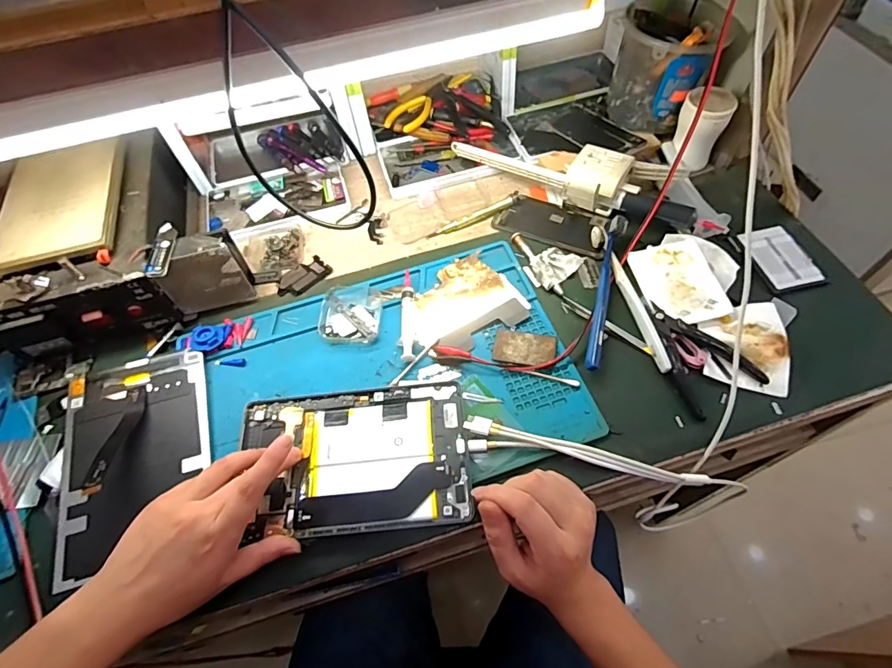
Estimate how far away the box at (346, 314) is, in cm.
50.6
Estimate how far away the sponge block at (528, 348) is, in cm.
47.1
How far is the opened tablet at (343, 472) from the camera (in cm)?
42.0
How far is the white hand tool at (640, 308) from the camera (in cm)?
47.8
